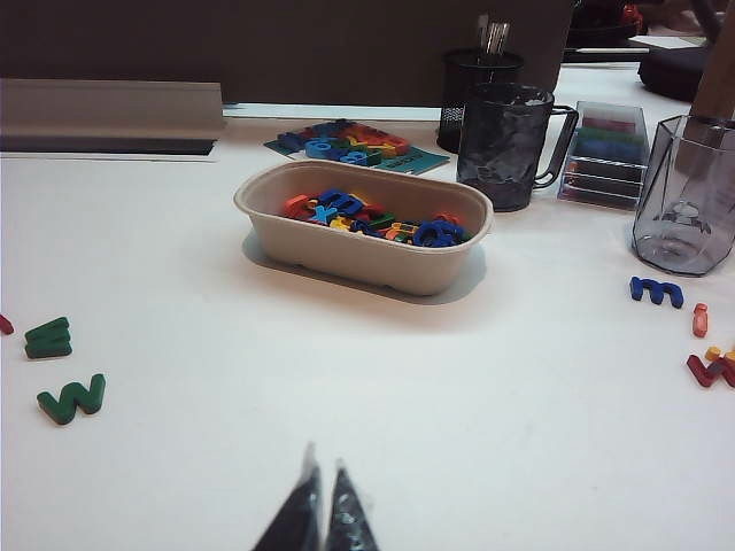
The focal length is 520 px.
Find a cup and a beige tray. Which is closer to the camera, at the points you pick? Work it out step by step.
Cup: at (507, 115), depth: about 43.8 cm
Beige tray: at (417, 270), depth: about 34.6 cm
Depths: 34.6 < 43.8
Closer: beige tray
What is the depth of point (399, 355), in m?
0.32
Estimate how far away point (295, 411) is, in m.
0.28
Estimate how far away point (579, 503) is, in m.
0.24
